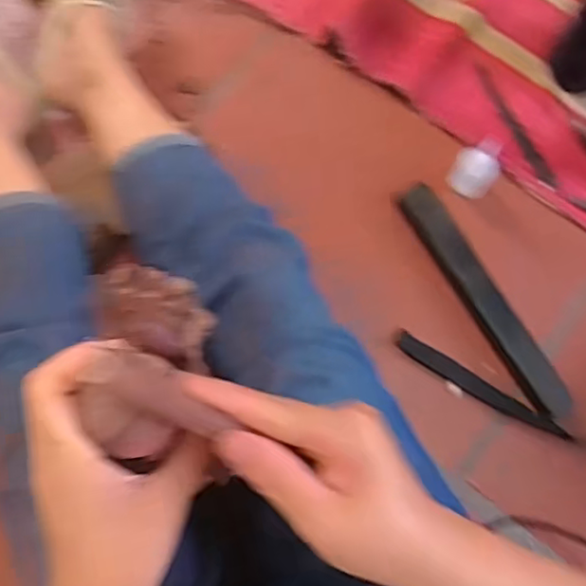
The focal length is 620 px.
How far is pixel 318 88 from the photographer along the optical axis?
0.797 m

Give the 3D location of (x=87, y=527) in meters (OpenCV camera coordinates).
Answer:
(-0.093, 0.107, 0.279)

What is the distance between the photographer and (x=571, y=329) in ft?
2.438

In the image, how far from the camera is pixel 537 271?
29.54 inches

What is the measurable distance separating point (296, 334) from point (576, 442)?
1.250 feet

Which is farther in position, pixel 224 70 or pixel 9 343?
pixel 224 70

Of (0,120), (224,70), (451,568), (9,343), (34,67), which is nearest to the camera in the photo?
(451,568)

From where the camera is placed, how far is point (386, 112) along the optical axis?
76.6 centimetres

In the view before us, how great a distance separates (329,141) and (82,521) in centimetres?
60.9

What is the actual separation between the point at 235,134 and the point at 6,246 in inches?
13.57

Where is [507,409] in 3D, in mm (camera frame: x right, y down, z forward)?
(235, 128, 686)

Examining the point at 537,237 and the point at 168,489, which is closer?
the point at 168,489

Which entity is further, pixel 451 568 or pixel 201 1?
pixel 201 1

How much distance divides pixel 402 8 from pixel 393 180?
0.228 metres

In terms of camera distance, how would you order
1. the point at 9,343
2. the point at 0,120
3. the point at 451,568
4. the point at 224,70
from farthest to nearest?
the point at 224,70, the point at 0,120, the point at 9,343, the point at 451,568

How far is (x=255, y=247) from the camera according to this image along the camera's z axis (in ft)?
1.654

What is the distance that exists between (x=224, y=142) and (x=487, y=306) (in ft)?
1.302

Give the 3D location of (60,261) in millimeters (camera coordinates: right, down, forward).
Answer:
(-234, -32, 617)

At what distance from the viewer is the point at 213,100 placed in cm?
82.0

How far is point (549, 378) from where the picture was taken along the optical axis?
0.678m

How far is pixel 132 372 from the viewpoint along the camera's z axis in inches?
10.41

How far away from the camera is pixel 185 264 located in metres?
0.517

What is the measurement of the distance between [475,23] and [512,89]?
105mm
